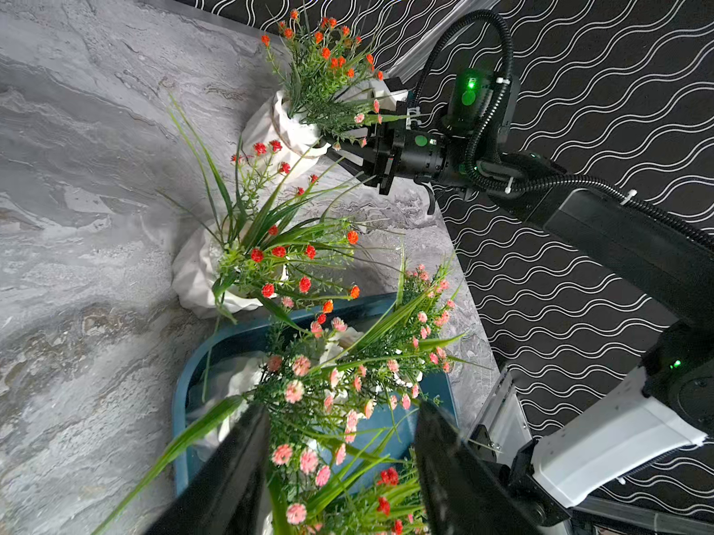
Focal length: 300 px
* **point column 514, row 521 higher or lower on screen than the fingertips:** lower
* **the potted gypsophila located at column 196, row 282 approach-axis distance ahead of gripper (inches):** 6.0
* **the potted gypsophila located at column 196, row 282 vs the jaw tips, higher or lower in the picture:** higher
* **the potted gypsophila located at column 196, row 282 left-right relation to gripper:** left
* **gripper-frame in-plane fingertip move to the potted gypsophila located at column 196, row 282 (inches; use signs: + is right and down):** [-4.9, 1.8]
